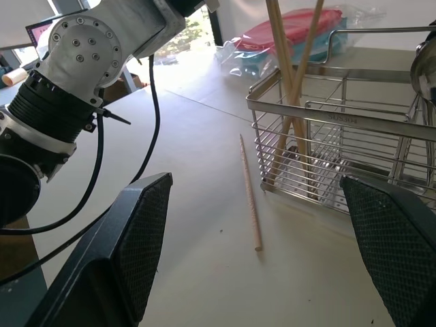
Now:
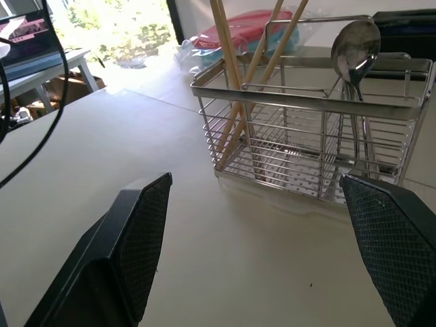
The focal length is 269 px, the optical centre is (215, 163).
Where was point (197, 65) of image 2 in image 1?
[238, 66]
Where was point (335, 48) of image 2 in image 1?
[416, 65]
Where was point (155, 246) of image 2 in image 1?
on the gripper
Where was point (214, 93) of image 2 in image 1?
[271, 108]
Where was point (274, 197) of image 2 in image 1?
[327, 217]
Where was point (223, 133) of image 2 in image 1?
[275, 148]
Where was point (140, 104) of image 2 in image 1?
[180, 106]
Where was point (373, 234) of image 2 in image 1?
on the gripper
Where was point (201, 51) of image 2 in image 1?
[244, 53]
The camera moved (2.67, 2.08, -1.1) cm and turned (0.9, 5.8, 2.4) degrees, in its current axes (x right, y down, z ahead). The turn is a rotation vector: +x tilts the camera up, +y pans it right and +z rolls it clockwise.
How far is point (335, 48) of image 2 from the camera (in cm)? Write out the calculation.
Same point in image 1: (416, 65)
Lens distortion: small
Corrected for the turn = (416, 65) rotated by (-0.9, -5.8, -2.4) degrees = (372, 69)
Shift in x = 372 - 335 = 37 px
Pixels from centre = 372 - 215 = 157 px
Depth = (focal length * move right - pixels from centre * move ahead) / shift = (269 * 2.67 - 157 * (-1.1)) / 37 = (718.23 - (-172.7)) / 37 = 890.93 / 37 = 24.1 cm
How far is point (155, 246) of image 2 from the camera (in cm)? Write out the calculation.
Same point in image 1: it moves with the camera, so can't triangulate
Depth by eye: about 8.0 cm
